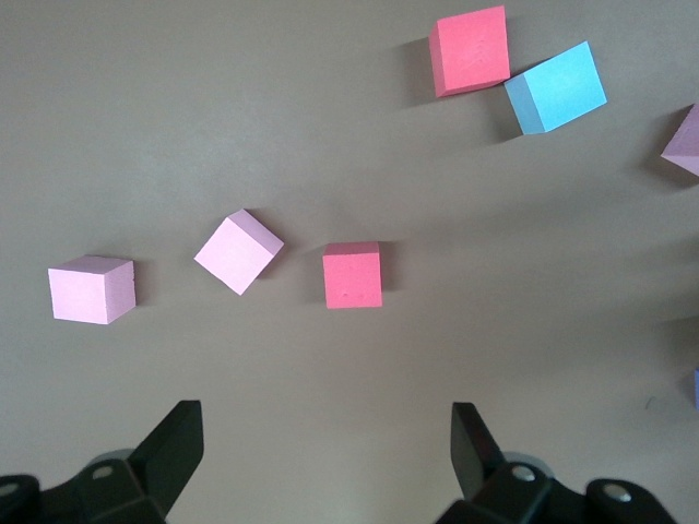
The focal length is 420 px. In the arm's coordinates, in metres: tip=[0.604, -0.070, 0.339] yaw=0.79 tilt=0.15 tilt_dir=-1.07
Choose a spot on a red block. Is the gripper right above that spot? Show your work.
Red block: pixel (353, 276)
Where the gripper would land: (354, 262)
Offset right in the picture: about -0.001 m
Offset up in the picture: about -0.016 m
Picture right, in the arm's axes = (cos(yaw), sin(yaw)) = (cos(0.79), sin(0.79)) = (0.704, 0.710)
Picture up, in the arm's axes = (-sin(yaw), cos(yaw)) = (-0.710, 0.704)
Move = offset right * picture right + offset up * picture up = -0.001 * (0.704, 0.710) + (-0.016) * (-0.710, 0.704) = (0.011, -0.012) m
New position = tip + move = (0.604, -0.070) + (0.011, -0.012) = (0.615, -0.082) m
Distance to move = sqrt(0.011^2 + (-0.012)^2) = 0.016 m
Lined up (within 0.02 m)? 0.016 < 0.02, so yes
